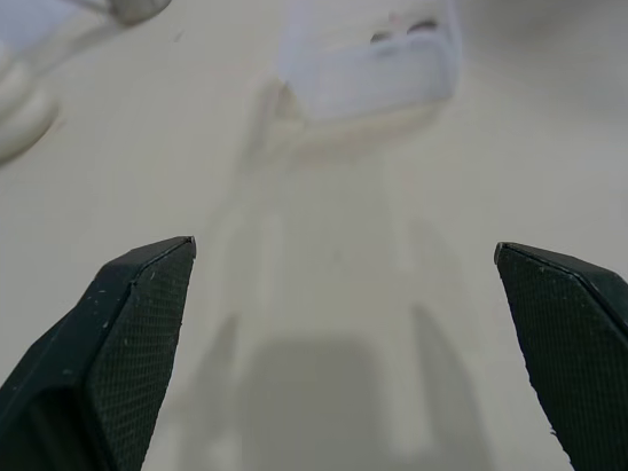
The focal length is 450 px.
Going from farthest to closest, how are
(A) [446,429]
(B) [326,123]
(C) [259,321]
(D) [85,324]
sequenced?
(B) [326,123] > (C) [259,321] > (A) [446,429] > (D) [85,324]

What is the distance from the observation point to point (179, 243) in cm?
9.8

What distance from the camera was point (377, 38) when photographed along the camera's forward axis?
1.145 ft

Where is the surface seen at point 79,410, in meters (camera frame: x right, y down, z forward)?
(-0.031, 0.023, 0.059)

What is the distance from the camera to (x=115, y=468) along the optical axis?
0.215 ft

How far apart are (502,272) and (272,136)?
245 millimetres

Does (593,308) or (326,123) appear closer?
(593,308)

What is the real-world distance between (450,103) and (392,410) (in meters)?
0.194

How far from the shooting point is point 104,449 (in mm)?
63

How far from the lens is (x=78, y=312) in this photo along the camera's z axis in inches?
2.65

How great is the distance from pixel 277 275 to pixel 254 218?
51 mm

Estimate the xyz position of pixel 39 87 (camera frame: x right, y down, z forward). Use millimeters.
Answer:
(-269, -145, 436)

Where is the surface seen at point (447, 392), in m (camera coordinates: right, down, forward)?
(0.049, 0.058, 0.167)

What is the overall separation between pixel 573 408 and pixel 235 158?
0.913 feet

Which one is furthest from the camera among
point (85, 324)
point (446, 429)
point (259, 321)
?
point (259, 321)

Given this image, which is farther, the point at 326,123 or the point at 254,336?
the point at 326,123

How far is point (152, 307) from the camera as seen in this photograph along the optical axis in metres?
0.079

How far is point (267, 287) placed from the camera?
234 mm

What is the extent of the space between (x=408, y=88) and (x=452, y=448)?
0.207 m

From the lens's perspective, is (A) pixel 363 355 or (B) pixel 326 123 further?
(B) pixel 326 123

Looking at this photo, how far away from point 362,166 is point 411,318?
0.109 m

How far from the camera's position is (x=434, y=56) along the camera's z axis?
10.25 inches

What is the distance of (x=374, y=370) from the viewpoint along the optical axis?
0.602ft
